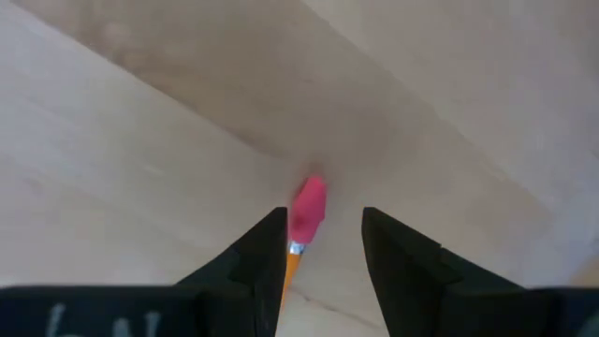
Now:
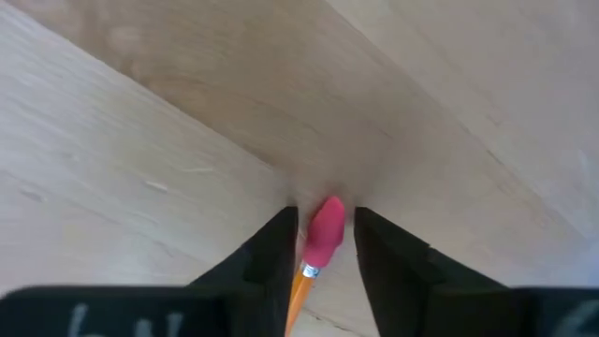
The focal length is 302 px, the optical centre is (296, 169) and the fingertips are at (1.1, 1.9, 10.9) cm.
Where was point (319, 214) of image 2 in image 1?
[302, 193]
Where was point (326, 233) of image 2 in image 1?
[309, 210]
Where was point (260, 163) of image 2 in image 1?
[246, 147]
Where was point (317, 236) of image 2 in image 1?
[301, 213]
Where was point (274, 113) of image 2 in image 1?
[257, 101]
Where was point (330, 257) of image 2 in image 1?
[315, 233]
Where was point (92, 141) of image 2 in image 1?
[89, 130]
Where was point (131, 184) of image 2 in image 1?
[126, 170]
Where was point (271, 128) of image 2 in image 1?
[255, 115]
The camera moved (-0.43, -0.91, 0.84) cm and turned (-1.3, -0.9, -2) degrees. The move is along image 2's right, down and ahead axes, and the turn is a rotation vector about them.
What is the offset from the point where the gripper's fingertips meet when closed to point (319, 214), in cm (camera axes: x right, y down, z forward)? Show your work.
Match in image 1: (302, 193)
Lens distortion: small
With the camera's turn undone = (302, 193) rotated by (1.3, 0.9, 2) degrees = (306, 186)
Parallax in y = 186 - 214 = -28 px
Pixels from centre = 186 - 169 = 17 px
Depth = (focal length * move down - pixels from centre * move ahead) / parallax = (302 * (-0.91) - 17 * 0.84) / (-28) = (-274.82 - 14.28) / (-28) = -289.1 / (-28) = 10.3 cm
Right of the camera = (x - centre x) * depth / focal length = (319 - 296) * 10.3 / 302 = 0.8 cm
Down from the camera = (y - centre y) * depth / focal length = (214 - 169) * 10.3 / 302 = 1.5 cm
From the fingertips = (right, down, depth) - fingertips = (0.8, 1.5, 10.3) - (1.1, 1.9, 10.9) = (-0.3, -0.4, -0.6) cm
Would closing now pinch that exact spot? yes
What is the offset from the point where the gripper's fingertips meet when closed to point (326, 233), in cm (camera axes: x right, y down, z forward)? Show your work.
Match in image 1: (309, 210)
Lens distortion: small
With the camera's turn undone = (309, 210) rotated by (1.3, 0.9, 2) degrees = (312, 204)
Parallax in y = 204 - 233 = -29 px
Pixels from centre = 204 - 169 = 35 px
Depth = (focal length * move down - pixels from centre * move ahead) / parallax = (302 * (-0.91) - 35 * 0.84) / (-29) = (-274.82 - 29.4) / (-29) = -304.22 / (-29) = 10.5 cm
Right of the camera = (x - centre x) * depth / focal length = (326 - 296) * 10.5 / 302 = 1.0 cm
Down from the camera = (y - centre y) * depth / focal length = (233 - 169) * 10.5 / 302 = 2.2 cm
From the fingertips = (right, down, depth) - fingertips = (1.0, 2.2, 10.5) - (1.1, 1.9, 10.9) = (-0.1, 0.3, -0.4) cm
Would closing now pinch that exact spot? yes
